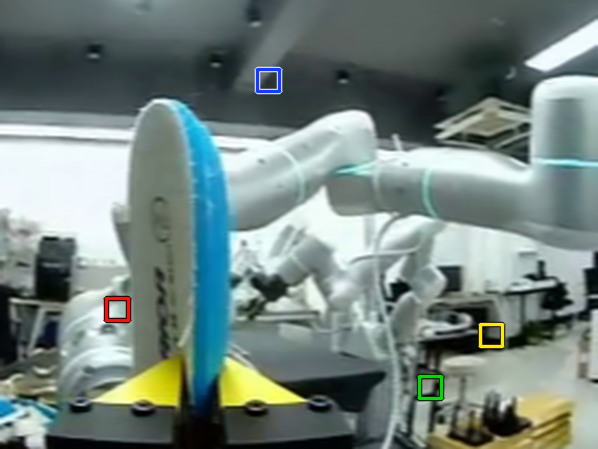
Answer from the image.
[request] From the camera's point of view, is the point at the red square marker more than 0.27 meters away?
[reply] Yes
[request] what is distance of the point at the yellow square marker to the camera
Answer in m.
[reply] 5.6 meters
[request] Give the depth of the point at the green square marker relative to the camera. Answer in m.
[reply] 2.3 meters
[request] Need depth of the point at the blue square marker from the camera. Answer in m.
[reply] 4.8 meters
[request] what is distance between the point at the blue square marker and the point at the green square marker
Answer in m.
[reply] 3.6 meters
